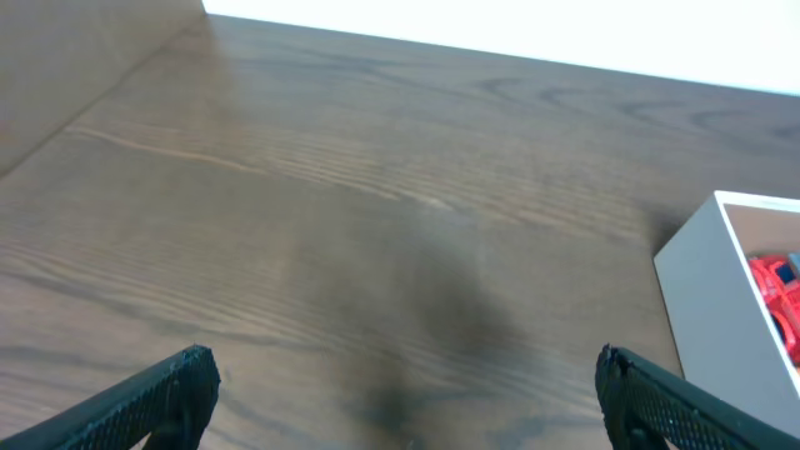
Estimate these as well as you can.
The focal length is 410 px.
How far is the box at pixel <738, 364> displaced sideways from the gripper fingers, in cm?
right: 23.1
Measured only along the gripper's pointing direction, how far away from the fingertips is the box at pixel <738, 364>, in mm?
137
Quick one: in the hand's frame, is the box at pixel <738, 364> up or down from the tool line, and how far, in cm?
down: 13.6
